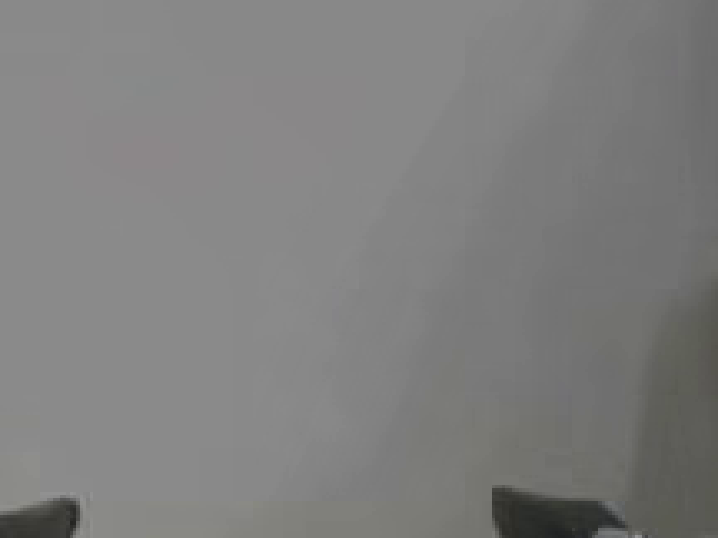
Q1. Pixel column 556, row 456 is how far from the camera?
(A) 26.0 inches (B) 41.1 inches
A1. (A) 26.0 inches

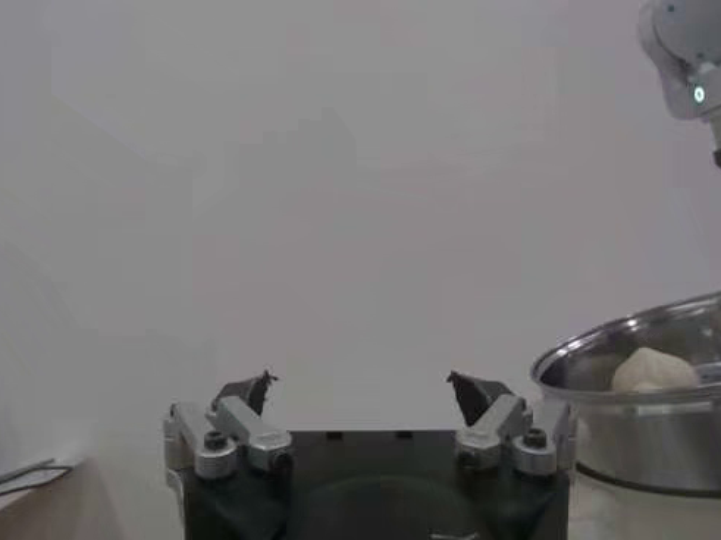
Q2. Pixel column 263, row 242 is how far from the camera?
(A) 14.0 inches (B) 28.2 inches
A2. (B) 28.2 inches

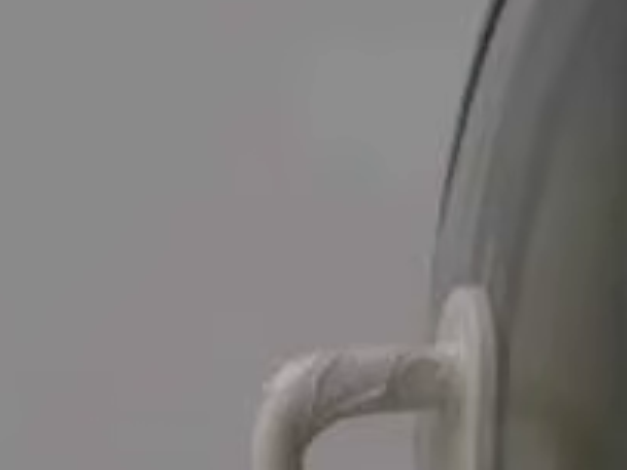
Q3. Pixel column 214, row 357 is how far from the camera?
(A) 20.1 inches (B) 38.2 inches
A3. (A) 20.1 inches

